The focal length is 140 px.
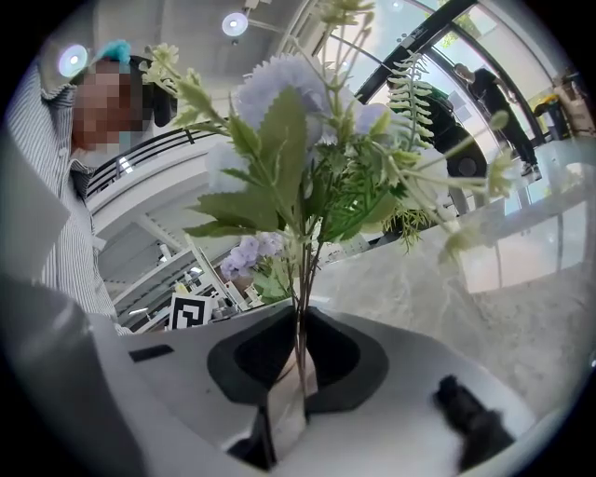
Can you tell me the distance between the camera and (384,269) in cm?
40.5

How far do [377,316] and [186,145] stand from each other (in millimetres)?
3029

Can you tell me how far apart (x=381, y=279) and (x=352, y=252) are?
351.8 centimetres

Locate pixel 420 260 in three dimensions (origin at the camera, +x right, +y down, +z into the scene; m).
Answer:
(0.324, 0.061, 0.313)

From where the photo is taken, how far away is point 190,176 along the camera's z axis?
1.433m

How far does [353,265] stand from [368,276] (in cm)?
16.6

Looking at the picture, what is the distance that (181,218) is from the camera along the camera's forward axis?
90.49 inches

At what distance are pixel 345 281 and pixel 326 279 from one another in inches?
6.12

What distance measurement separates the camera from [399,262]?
0.381m

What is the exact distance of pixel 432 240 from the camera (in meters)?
0.339

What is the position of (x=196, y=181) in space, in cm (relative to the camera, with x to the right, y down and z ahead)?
(-139.7, -76.2, 156.4)

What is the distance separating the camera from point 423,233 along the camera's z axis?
414mm

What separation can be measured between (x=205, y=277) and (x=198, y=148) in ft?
5.520

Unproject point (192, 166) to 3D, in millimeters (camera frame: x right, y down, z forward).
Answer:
(-1429, -942, 1462)

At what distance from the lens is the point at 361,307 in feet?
1.054

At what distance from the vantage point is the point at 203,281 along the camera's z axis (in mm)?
1348

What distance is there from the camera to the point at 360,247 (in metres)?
3.386
